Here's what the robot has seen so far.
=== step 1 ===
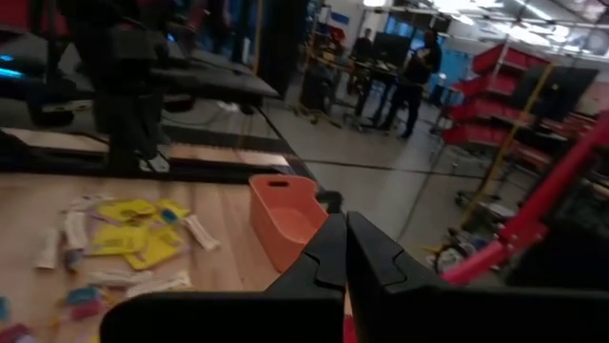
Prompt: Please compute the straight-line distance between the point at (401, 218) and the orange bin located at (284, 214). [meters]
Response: About 2.20 m

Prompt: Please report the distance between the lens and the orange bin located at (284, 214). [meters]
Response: About 0.64 m

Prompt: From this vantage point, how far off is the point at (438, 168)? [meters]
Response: About 4.16 m

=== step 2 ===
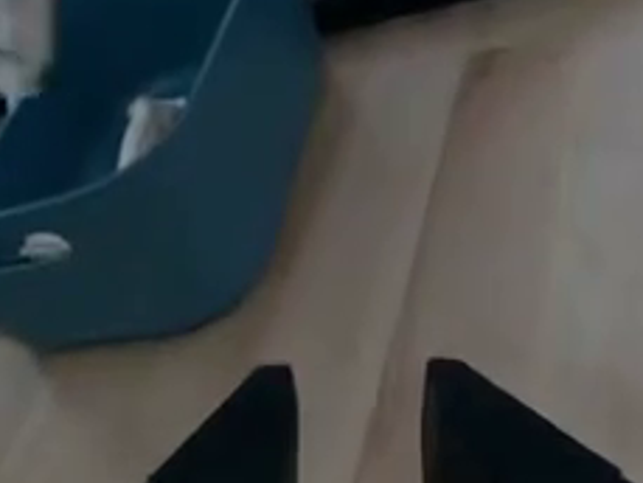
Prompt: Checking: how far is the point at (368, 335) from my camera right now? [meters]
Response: About 0.29 m

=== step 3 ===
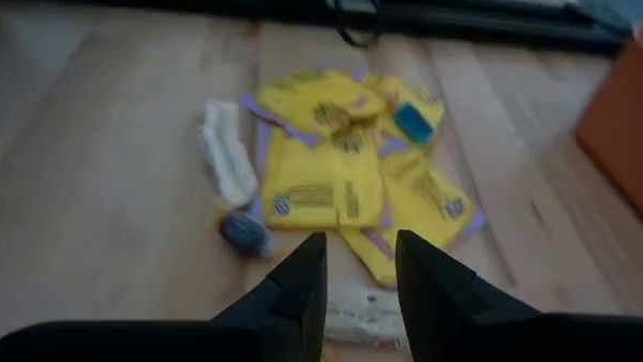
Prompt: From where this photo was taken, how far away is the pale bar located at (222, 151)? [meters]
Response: About 0.20 m

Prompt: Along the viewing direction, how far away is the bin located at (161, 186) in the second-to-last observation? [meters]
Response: About 0.28 m

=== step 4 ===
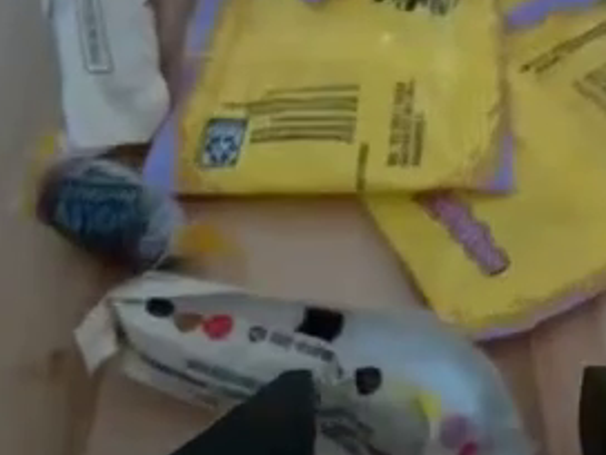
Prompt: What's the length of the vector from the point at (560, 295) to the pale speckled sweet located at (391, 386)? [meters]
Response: About 0.04 m

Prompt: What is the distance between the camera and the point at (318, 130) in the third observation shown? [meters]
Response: About 0.22 m

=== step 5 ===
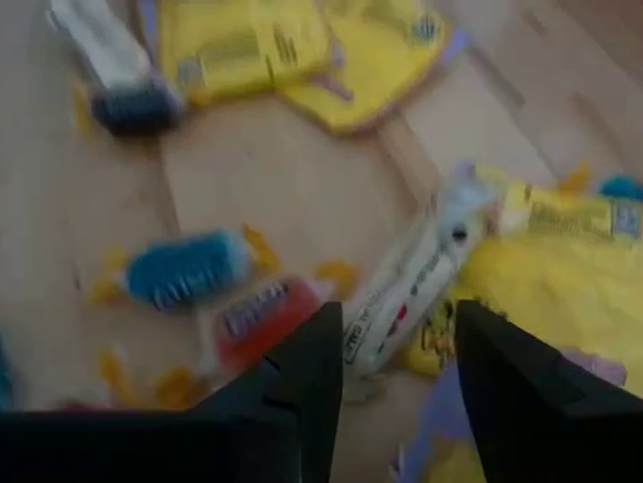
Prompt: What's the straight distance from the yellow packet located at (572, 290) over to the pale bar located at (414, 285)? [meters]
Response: About 0.05 m

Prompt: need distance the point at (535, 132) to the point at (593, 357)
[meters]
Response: About 0.10 m

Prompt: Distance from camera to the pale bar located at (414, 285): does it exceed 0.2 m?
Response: No

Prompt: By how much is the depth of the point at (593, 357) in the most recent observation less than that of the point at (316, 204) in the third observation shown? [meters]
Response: 0.08 m

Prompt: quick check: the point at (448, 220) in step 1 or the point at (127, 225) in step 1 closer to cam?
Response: The point at (127, 225) in step 1

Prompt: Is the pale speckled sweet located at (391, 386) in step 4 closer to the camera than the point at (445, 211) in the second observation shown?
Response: Yes

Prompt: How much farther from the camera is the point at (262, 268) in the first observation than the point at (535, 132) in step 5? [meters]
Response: 0.32 m

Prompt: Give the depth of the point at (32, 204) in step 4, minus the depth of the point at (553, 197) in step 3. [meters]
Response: -0.08 m

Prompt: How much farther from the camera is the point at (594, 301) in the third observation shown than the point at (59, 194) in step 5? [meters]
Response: 0.04 m

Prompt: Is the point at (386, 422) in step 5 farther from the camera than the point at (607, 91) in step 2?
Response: No

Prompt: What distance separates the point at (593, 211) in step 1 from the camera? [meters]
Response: About 2.41 m

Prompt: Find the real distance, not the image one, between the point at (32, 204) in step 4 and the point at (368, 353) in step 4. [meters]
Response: About 0.09 m

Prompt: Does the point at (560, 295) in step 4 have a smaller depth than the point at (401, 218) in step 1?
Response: Yes

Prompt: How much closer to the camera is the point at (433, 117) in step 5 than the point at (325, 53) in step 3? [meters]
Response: 0.13 m

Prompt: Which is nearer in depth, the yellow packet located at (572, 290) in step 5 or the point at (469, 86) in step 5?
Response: The yellow packet located at (572, 290) in step 5

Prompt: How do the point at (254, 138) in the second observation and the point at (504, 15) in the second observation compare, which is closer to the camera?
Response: The point at (254, 138) in the second observation

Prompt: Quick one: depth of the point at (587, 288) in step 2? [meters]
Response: About 0.27 m

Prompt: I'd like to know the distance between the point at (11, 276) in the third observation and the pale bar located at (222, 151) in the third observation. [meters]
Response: About 0.11 m

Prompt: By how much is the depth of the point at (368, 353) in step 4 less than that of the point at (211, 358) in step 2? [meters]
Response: 0.20 m

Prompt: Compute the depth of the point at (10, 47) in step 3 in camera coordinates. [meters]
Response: About 0.25 m

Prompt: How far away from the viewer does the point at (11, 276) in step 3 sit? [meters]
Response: About 0.16 m

